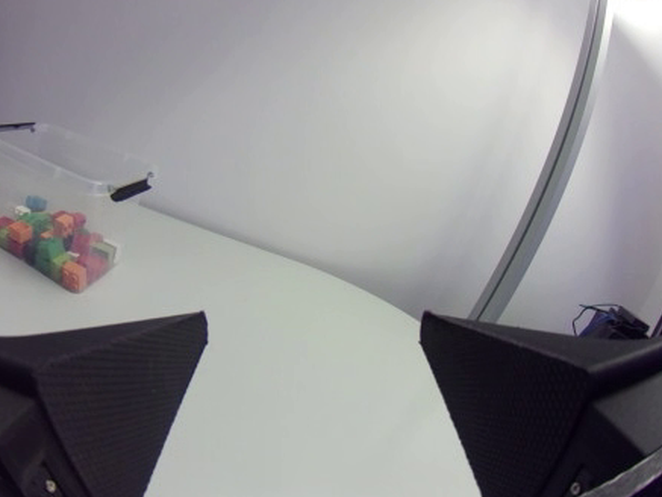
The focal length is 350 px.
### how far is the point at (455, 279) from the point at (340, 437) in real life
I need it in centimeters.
69.7 cm.

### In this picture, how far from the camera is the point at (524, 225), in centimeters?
68.5 cm.

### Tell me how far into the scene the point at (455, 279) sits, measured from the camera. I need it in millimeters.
968 mm.

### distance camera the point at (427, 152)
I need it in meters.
0.823 m.

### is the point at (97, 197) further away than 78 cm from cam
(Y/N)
N.

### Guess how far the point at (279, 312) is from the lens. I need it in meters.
0.607 m.

